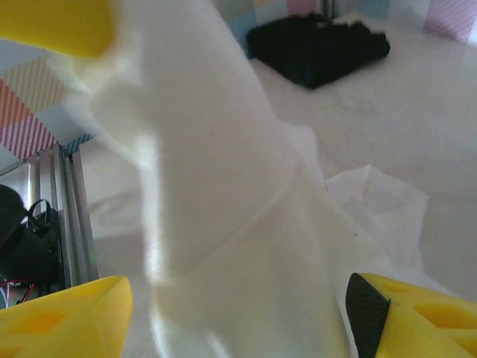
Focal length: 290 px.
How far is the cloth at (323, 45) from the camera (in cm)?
53.4
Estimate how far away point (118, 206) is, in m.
0.45
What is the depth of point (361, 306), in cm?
8.4
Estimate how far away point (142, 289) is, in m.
0.35
